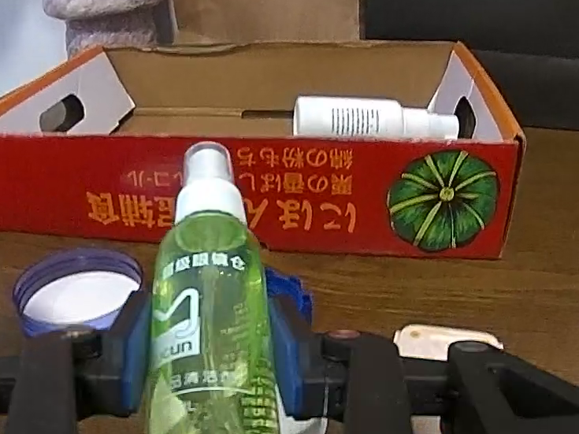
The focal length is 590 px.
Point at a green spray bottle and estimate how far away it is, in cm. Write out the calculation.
Pixel: (209, 308)
Edge pixels: (150, 304), (269, 304)
Size in pixels = 269 - 150 = 119 px
Physical size ≈ 2.7 cm
Depth = focal length · physical size / size in pixels = 590 · 2.7 / 119 = 13.4 cm
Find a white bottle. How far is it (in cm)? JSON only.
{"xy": [371, 118], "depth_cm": 31.5}
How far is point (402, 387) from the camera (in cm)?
7.7
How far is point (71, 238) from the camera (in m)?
0.355
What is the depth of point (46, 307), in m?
0.289
